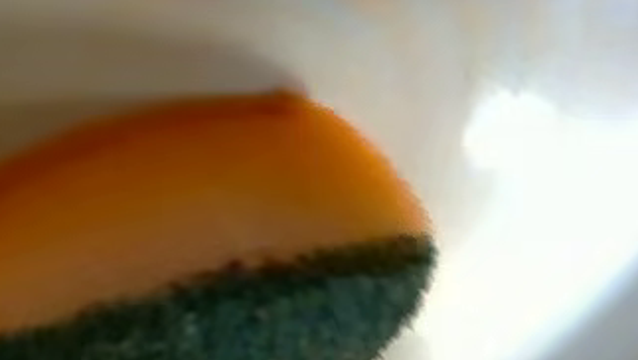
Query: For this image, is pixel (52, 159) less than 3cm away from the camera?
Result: No
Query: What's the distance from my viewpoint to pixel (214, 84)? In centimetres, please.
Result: It's roughly 7.0cm from the lens.
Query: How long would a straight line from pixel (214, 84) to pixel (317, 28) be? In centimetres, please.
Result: About 1.3cm, straight-line.
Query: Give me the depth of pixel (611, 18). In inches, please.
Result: 3.4in or so.
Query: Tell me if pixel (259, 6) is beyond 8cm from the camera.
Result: No
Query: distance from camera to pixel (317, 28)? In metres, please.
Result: 0.071m, roughly.
